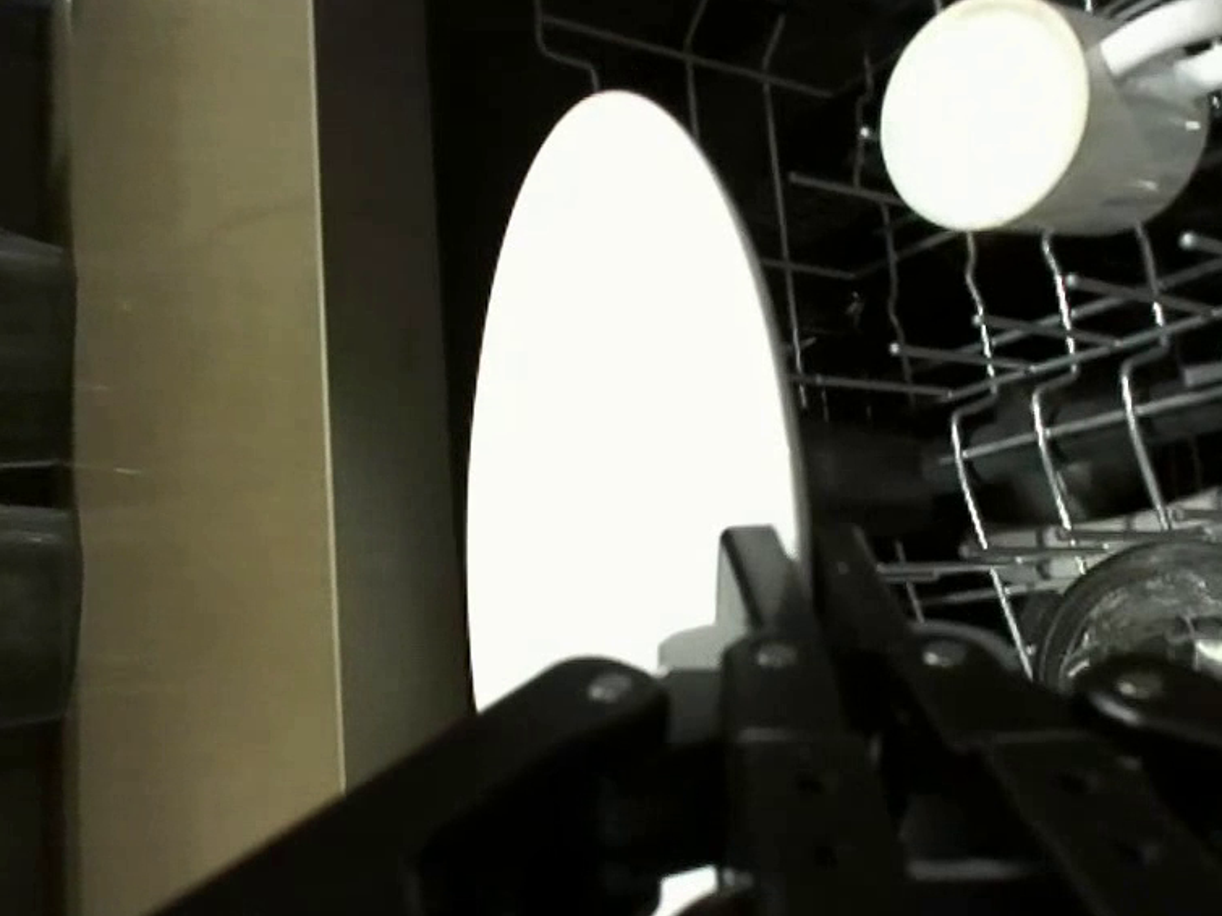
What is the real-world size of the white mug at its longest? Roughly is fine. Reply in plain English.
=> Physically, the white mug is about 5in in length.
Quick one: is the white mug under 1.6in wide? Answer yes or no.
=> No
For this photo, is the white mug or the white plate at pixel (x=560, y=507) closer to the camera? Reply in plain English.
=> Comparing how far the white mug and the white plate at pixel (x=560, y=507) are from the camera, the nearer is the white plate.
